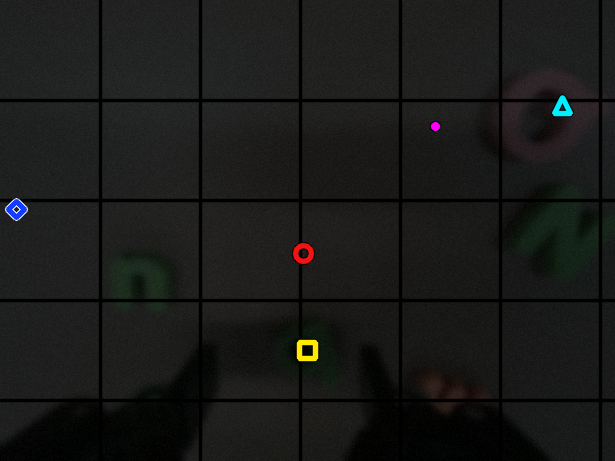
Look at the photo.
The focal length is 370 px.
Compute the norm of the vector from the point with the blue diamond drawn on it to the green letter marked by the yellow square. 0.137 meters
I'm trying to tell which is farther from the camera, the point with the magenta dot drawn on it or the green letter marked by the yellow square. the green letter marked by the yellow square
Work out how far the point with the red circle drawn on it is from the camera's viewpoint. 0.158 meters
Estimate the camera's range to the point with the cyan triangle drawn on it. 0.134 meters
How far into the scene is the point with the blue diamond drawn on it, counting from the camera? 0.153 meters
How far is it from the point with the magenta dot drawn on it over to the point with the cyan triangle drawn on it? 0.045 meters
